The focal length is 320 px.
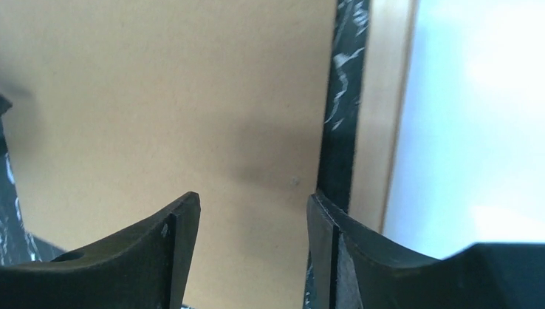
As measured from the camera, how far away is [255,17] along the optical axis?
0.165m

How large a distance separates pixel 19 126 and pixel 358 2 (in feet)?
1.014

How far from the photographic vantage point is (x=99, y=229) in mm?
272

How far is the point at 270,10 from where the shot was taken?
16.1cm

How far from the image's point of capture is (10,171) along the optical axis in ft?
1.038

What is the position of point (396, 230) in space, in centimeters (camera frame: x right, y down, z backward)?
(6.3, 3.8, -16.2)

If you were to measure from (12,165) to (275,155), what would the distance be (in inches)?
11.52

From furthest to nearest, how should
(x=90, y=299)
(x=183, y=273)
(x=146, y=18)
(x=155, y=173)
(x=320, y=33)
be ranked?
(x=155, y=173) → (x=146, y=18) → (x=320, y=33) → (x=183, y=273) → (x=90, y=299)

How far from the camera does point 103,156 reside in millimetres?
246

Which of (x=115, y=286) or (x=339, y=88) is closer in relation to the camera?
(x=115, y=286)

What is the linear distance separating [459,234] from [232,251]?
13.2 centimetres

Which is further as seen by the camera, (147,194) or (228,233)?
(147,194)

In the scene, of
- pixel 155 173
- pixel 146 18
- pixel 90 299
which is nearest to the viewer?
pixel 90 299

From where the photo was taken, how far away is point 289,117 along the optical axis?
0.170 m

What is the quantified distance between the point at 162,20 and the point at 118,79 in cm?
5.6

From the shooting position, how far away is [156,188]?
0.746 ft

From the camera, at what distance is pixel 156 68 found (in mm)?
201

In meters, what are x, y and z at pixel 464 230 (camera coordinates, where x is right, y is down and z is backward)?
(0.090, 0.035, -0.149)

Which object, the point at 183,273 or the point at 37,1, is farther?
the point at 37,1

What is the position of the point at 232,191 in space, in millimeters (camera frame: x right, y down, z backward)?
(-25, 23, -198)

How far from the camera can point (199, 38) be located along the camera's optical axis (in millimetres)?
183

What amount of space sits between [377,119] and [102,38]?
0.615 ft

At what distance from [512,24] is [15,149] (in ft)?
1.260
